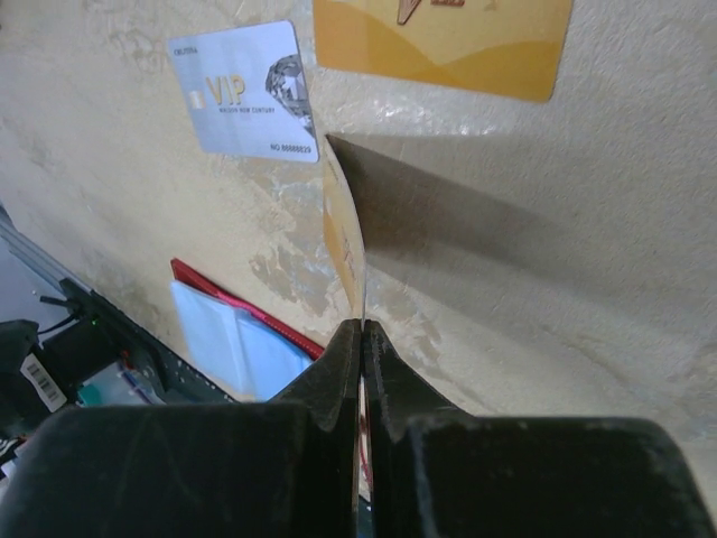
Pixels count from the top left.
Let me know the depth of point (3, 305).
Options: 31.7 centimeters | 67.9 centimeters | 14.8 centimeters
67.9 centimeters
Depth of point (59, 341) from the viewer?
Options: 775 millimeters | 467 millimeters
467 millimeters
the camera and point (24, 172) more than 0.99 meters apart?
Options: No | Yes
No
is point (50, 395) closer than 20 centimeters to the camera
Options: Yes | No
No
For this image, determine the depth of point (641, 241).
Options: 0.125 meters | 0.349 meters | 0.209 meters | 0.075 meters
0.125 meters
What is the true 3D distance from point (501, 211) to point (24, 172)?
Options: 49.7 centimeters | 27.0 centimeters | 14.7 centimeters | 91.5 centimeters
49.7 centimeters
